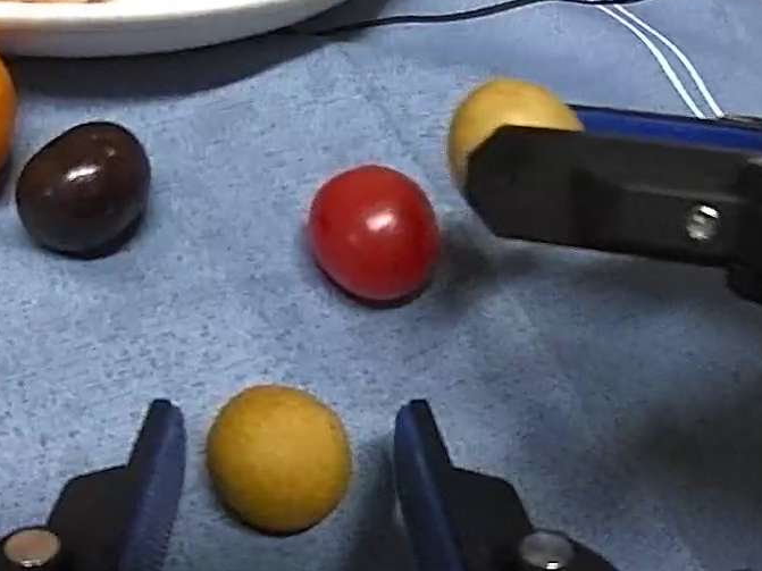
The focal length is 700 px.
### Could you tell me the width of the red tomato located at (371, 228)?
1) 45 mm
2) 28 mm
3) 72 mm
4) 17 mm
2) 28 mm

